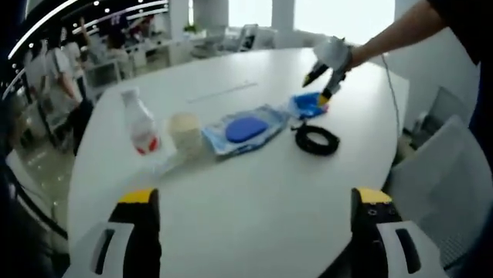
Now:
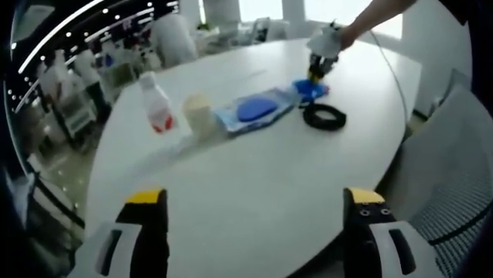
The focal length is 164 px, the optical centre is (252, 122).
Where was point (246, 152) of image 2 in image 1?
[237, 187]
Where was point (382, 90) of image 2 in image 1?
[375, 112]
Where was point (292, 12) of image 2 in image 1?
[281, 20]
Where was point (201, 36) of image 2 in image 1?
[187, 37]
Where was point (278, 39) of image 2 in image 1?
[265, 47]
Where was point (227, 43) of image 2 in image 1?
[213, 48]
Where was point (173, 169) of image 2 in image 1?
hidden
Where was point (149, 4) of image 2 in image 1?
[140, 0]
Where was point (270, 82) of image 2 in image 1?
[260, 97]
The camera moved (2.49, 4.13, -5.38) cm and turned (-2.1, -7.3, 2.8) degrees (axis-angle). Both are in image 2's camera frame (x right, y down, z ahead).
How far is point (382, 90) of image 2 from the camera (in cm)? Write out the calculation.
Same point in image 1: (375, 112)
Lens distortion: too large to triangulate
Depth by eye ≈ 46.2 cm
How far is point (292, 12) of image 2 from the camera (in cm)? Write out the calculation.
Same point in image 1: (281, 20)
Lens distortion: too large to triangulate
Depth by eye ≈ 254.0 cm
